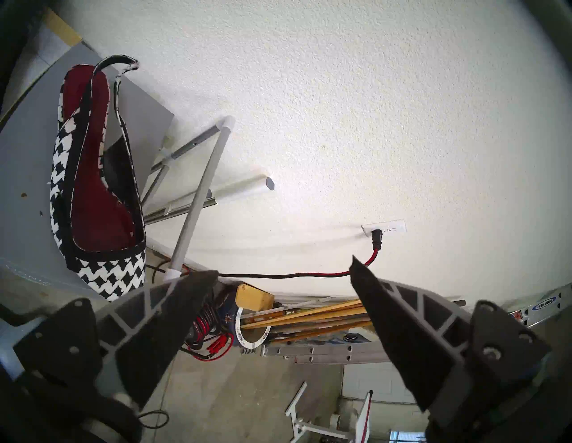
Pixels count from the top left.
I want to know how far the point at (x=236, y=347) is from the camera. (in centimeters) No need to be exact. About 159 centimeters
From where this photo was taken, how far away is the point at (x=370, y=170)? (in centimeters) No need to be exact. About 43 centimeters
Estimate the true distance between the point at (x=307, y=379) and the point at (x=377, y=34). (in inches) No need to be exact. About 121 inches
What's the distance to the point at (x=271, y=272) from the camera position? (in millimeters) About 1076 millimeters
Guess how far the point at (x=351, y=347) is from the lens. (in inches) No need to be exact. About 59 inches
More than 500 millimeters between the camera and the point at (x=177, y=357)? Yes
